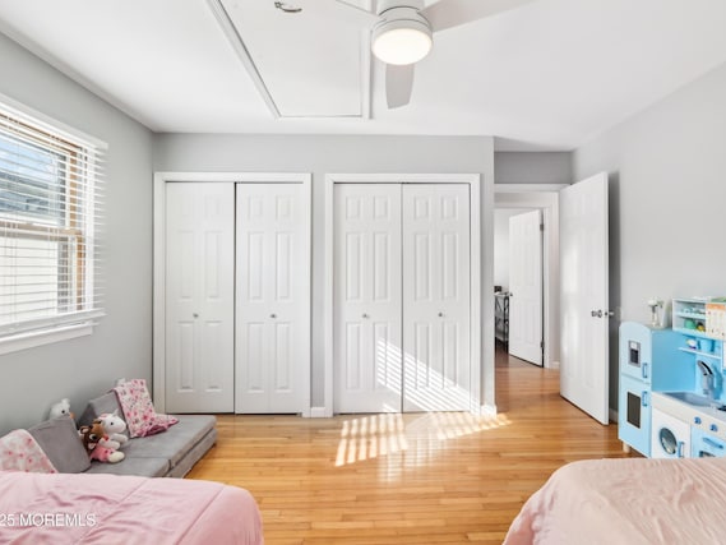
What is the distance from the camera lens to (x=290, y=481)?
2.52 m

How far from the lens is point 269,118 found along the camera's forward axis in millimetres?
3254

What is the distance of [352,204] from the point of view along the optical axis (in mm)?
3654

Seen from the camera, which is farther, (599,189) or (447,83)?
(599,189)

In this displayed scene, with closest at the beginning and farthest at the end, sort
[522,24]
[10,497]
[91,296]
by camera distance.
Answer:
[10,497]
[522,24]
[91,296]

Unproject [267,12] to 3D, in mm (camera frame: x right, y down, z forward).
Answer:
(-437, -1191, 1882)

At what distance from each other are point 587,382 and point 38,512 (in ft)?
12.4

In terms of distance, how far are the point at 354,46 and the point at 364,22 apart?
2.68ft

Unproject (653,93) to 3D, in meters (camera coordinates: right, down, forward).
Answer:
(2.03, -1.24, 2.78)

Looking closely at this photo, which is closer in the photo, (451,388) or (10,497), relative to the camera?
(10,497)

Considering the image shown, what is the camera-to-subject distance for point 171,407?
3670 mm

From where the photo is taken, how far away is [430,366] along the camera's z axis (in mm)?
3651

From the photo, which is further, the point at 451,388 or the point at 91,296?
the point at 451,388

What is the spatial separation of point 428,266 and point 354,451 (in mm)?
1656

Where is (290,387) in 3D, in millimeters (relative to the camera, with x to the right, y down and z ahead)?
(-648, 1029, 3670)

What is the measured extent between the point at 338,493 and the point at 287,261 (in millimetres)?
1959

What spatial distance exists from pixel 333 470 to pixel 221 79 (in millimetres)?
2609

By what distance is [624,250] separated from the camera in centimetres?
334

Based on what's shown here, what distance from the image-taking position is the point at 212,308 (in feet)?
12.0

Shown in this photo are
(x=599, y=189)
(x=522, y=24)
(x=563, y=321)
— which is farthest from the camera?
(x=563, y=321)

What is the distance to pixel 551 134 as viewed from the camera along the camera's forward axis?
361cm

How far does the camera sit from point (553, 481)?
146cm

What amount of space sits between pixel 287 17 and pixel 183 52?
29.9 inches
